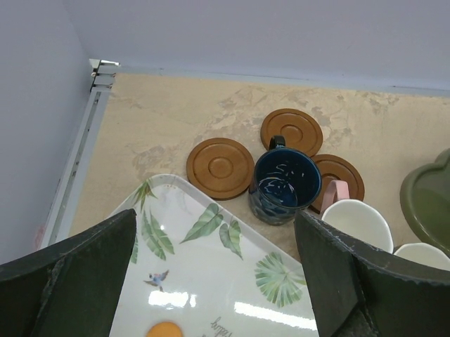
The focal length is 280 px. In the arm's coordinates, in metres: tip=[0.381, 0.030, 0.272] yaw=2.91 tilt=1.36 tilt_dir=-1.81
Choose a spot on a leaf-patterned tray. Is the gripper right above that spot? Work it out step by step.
Leaf-patterned tray: pixel (204, 273)
Spot straight below the gripper: (210, 280)
Error right in the picture ≈ -0.009 m
Error up in the picture ≈ 0.008 m
Picture right, in the arm's axes = (cos(yaw), sin(yaw)) = (cos(2.91), sin(2.91)) = (-0.973, 0.230)
Picture up, in the arm's axes = (-sin(yaw), cos(yaw)) = (-0.230, -0.973)
Move = error right × picture right + error up × picture up = -0.009 × (-0.973, 0.230) + 0.008 × (-0.230, -0.973) = (0.007, -0.010) m
New position = tip + move = (0.381, 0.030) + (0.007, -0.010) = (0.388, 0.020) m
Distance to move = √(0.007² + (-0.010)²) = 0.012 m
Lined up (within 0.02 m)? 0.012 < 0.02, so yes
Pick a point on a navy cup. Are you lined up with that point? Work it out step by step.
Navy cup: pixel (286, 182)
Spot straight below the gripper: (210, 280)
Error right in the picture ≈ 0.109 m
Error up in the picture ≈ 0.136 m
Picture right, in the arm's axes = (cos(yaw), sin(yaw)) = (cos(2.91), sin(2.91)) = (-0.973, 0.230)
Picture up, in the arm's axes = (-sin(yaw), cos(yaw)) = (-0.230, -0.973)
Move = error right × picture right + error up × picture up = 0.109 × (-0.973, 0.230) + 0.136 × (-0.230, -0.973) = (-0.137, -0.107) m
New position = tip + move = (0.381, 0.030) + (-0.137, -0.107) = (0.244, -0.077) m
Distance to move = √((-0.137)² + (-0.107)²) = 0.174 m
Lined up (within 0.02 m)? 0.174 ≥ 0.02, so no
